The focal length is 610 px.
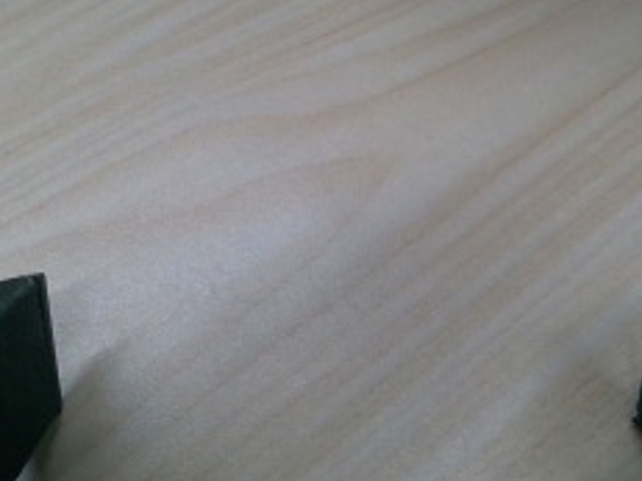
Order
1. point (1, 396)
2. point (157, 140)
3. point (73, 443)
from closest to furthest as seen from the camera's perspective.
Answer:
point (1, 396)
point (73, 443)
point (157, 140)

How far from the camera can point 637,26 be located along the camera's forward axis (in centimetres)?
13.7

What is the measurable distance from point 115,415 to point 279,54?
0.081 m

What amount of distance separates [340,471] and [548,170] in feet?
0.227

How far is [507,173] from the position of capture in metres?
0.118

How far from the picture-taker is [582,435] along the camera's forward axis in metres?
0.095

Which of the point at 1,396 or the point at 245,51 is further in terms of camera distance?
the point at 245,51

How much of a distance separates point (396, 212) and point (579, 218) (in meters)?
0.034

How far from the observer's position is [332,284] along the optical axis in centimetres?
10.6

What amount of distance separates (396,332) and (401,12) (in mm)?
76

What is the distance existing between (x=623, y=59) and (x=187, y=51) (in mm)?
93

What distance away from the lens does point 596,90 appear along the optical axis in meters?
0.128

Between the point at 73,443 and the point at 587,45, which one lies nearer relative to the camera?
the point at 73,443

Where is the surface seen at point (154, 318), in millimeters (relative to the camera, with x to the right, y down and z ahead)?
(-29, 13, 103)

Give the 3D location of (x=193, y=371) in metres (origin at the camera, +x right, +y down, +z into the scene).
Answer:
(-0.021, 0.022, 0.098)

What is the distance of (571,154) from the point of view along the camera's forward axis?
4.74 inches

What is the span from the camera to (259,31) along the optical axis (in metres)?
0.135

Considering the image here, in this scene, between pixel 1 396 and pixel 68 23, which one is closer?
pixel 1 396

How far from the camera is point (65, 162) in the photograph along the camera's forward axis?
0.385 ft

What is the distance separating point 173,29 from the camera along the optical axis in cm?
13.5

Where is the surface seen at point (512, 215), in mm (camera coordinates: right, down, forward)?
(35, -5, 114)

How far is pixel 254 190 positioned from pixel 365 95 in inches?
1.25

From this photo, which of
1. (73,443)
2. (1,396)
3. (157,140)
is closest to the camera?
(1,396)
